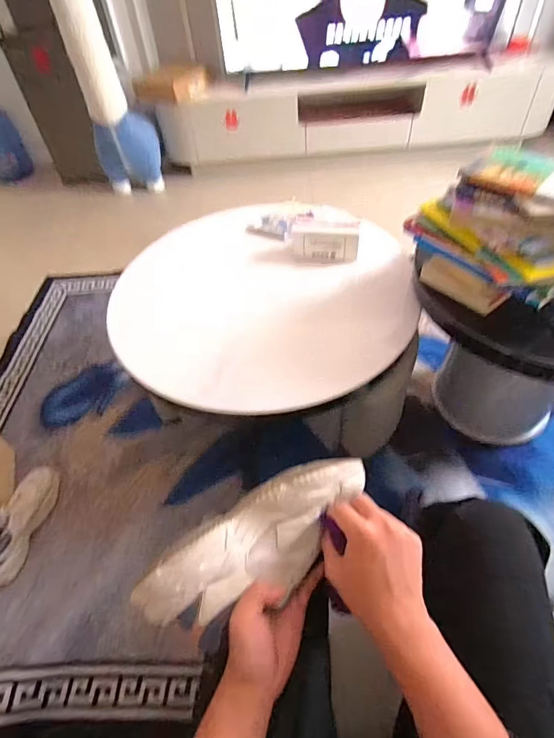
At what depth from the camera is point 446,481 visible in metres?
1.098

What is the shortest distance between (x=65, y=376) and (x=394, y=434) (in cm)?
115.3

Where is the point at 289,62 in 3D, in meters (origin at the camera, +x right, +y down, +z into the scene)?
(0.062, -1.542, 2.077)

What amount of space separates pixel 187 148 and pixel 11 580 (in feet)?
7.022

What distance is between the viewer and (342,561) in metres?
0.418

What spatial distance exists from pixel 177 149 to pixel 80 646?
7.455 feet

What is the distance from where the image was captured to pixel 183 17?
2087mm

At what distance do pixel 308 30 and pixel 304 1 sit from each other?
10.6cm

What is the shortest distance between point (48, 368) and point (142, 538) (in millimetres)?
816

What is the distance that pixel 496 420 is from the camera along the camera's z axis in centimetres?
116.7

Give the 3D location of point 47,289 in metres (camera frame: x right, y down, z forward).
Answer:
(-1.010, -0.348, 1.816)

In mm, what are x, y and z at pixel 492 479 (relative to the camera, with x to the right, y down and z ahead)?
(598, 307, 1149)

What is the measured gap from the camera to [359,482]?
509mm

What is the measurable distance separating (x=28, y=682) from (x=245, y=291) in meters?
1.007

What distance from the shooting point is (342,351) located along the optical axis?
3.220 ft

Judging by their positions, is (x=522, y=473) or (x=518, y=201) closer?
(x=518, y=201)

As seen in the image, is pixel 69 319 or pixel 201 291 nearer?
pixel 201 291

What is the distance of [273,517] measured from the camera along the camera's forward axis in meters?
0.466

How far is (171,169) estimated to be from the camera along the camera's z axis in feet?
7.708

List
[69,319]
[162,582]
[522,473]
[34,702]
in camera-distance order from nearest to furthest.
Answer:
[162,582], [34,702], [522,473], [69,319]

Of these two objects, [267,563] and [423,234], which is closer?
[267,563]

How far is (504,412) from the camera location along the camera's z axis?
1151 millimetres

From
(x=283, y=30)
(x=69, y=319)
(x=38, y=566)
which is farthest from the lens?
(x=283, y=30)
